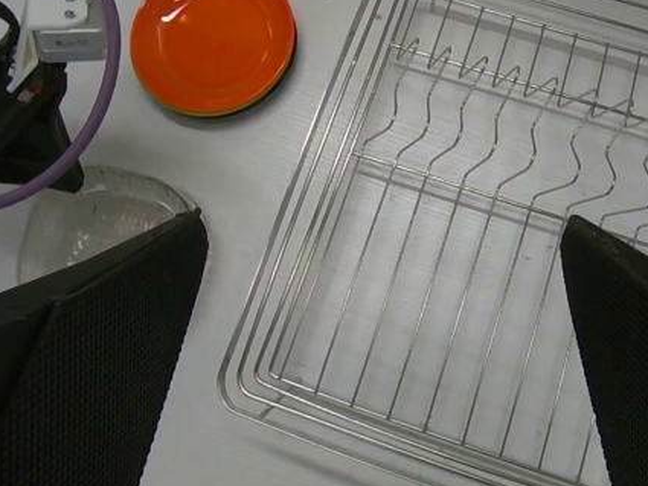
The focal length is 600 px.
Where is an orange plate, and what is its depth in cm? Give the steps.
Position in the image: (212, 44)
Edge pixels: (131, 38), (295, 38)
Apparent span = 295 - 131 = 164 px
Real span ≈ 15.2 cm
Distance = focal length · real span / apparent span = 600 · 15.2 / 164 = 55.6 cm
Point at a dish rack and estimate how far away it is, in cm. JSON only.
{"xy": [523, 84], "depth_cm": 55.7}
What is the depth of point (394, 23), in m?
0.58
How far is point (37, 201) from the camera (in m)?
0.53
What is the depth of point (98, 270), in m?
0.10
